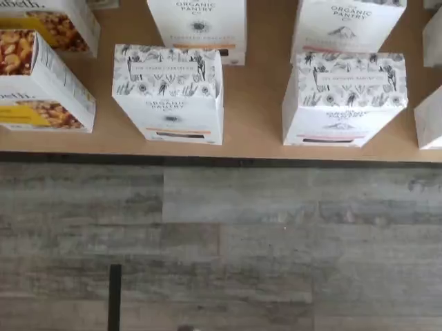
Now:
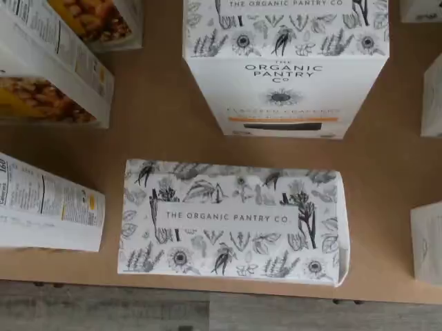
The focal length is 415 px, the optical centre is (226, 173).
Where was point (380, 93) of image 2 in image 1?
[267, 38]
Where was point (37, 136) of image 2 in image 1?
hidden
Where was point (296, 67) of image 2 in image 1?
[201, 3]
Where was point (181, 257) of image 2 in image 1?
[143, 87]
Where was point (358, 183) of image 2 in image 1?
[253, 91]
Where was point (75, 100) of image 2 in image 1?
[79, 32]
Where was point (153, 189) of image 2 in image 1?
[129, 56]
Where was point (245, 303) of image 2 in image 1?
[186, 175]
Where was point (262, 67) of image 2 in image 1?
[184, 3]
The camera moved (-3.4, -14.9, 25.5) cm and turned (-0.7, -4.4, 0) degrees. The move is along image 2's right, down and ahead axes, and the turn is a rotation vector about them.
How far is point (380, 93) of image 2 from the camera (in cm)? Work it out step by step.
In image 1: (267, 38)
Lens distortion: small
Corrected for the turn = (267, 38) rotated by (0.7, 4.4, 0) degrees = (300, 31)
Shift in x = 300 - 380 = -80 px
Pixels from centre = 300 - 226 = 74 px
Depth = (focal length · move right - pixels from centre · move ahead) / shift = (415 · (-3.4) - 74 · 25.5) / (-80) = (-1411 - 1887) / (-80) = -3298 / (-80) = 41.2 cm
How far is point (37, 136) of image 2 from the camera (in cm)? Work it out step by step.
In image 1: hidden, so can't triangulate
Depth ≈ 44.7 cm
